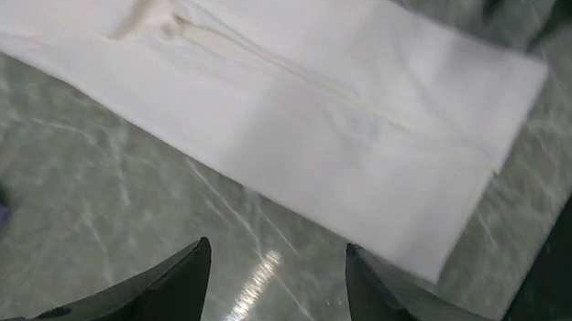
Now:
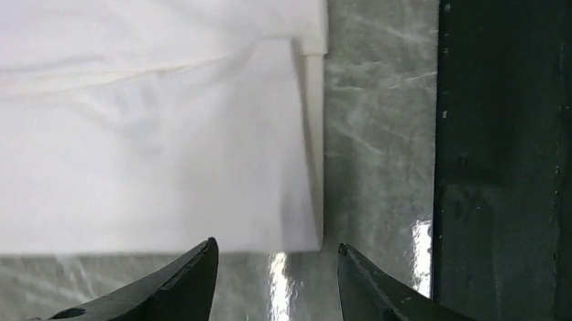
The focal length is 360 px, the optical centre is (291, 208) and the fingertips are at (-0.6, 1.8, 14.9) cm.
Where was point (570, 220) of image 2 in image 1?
out of view
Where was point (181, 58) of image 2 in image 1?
[406, 123]
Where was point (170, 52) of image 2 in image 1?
[402, 115]
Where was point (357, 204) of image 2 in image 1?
[467, 270]
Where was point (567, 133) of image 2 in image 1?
out of view
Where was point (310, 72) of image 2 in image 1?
[481, 177]
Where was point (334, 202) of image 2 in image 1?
[454, 261]
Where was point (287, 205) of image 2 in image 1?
[425, 246]
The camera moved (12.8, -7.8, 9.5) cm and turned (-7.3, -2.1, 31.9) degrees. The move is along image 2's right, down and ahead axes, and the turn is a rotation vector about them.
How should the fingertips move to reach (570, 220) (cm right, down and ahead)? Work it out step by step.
Same point in image 1: out of view, so can't triangulate
Estimated depth ≈ 20.0 cm
Right of the camera ≈ 15.8 cm
Down from the camera ≈ 0.7 cm
Offset = (right, down, depth) - fingertips = (15.8, 0.7, 20.0) - (-0.6, 1.8, 14.9) = (16.4, -1.1, 5.1) cm
Would the fingertips close on that exact spot? no
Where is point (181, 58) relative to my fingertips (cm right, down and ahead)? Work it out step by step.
Same point in image 1: (406, 123)
Lens distortion: small
Without the rotation = (406, 123) rotated by (7.3, 2.1, -31.9) degrees = (347, 18)
Shift in x = 347 - 181 = 166 px
Pixels from centre = 347 - 291 = 56 px
Depth = (focal length * move right - pixels from centre * move ahead) / shift = (360 * 12.8 - 56 * 9.5) / 166 = (4608 - 532) / 166 = 4076 / 166 = 24.6 cm
Right of the camera = (x - centre x) * depth / focal length = (181 - 291) * 24.6 / 360 = -7.5 cm
Down from the camera = (y - centre y) * depth / focal length = (58 - 208) * 24.6 / 360 = -10.2 cm
Offset = (right, down, depth) - fingertips = (-7.5, -10.2, 24.6) - (-0.6, 1.8, 14.9) = (-6.9, -12.0, 9.7) cm
Would the fingertips close on that exact spot? no
